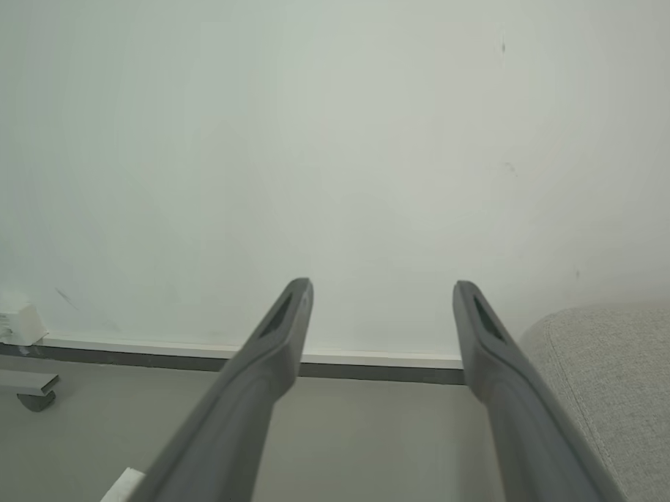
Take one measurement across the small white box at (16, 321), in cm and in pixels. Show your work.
Actual size ≈ 9.2 cm
Opposite edges: (10, 308), (28, 345)
Size in pixels = sqrt((28 - 10)^2 + (345 - 308)^2) = 41 px
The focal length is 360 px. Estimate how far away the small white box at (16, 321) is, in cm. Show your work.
Depth = focal length * actual size / size in pixels = 360 * 9.2 / 41 = 80.8 cm
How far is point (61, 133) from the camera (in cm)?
59.9
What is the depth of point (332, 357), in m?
0.727
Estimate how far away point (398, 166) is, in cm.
55.4
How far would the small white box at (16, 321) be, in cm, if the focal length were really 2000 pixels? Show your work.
Depth = focal length * actual size / size in pixels = 2000 * 9.2 / 41 = 448.8 cm
